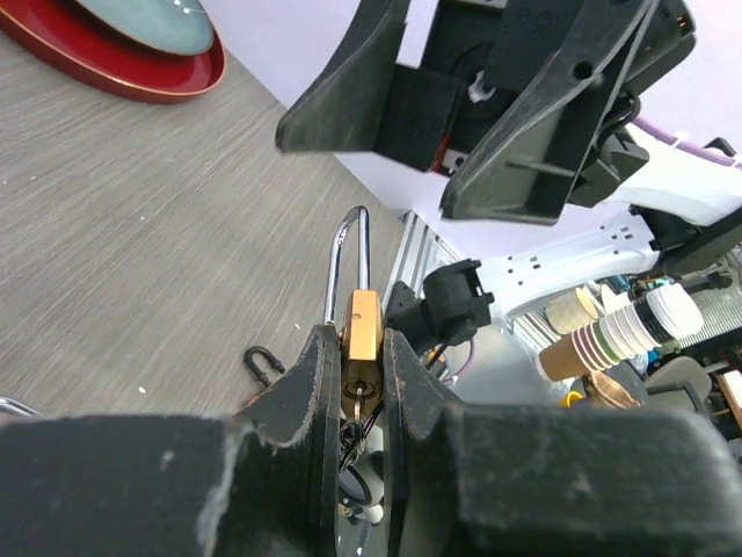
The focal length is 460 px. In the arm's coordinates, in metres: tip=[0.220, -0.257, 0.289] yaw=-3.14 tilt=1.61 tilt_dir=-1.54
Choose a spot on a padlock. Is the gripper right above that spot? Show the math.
Padlock: at (362, 331)
Where the gripper would land: (98, 519)
Error right in the picture ≈ -0.014 m (as if seen from straight overhead; perspective puts the point's pixel right of the landing spot)
Error up in the picture ≈ -0.014 m (as if seen from straight overhead; perspective puts the point's pixel above the landing spot)
Picture right, in the arm's axes = (cos(yaw), sin(yaw)) = (cos(-3.14), sin(-3.14)) = (-1.000, -0.002)
Picture up, in the arm's axes = (-sin(yaw), cos(yaw)) = (0.002, -1.000)
Move = error right × picture right + error up × picture up = -0.014 × (-1.000, -0.002) + (-0.014) × (0.002, -1.000) = (0.014, 0.014) m
Target = tip + move = (0.220, -0.257) + (0.014, 0.014) = (0.234, -0.243) m
Distance to move = √(0.014² + 0.014²) = 0.01980 m
Lined up (within 0.02 m)? 0.01980 < 0.02, so yes
